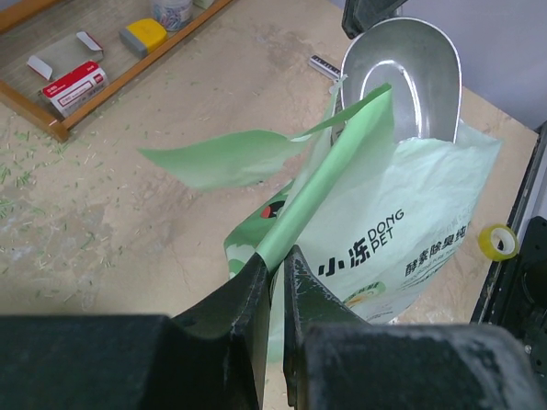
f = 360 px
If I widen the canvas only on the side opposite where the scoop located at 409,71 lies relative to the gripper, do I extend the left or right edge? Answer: Left.
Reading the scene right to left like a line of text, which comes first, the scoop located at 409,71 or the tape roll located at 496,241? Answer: The tape roll.
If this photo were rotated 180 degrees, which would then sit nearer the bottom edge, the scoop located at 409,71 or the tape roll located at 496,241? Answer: The scoop.
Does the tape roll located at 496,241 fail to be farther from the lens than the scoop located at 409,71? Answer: No.
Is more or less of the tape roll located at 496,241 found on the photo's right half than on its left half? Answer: More.
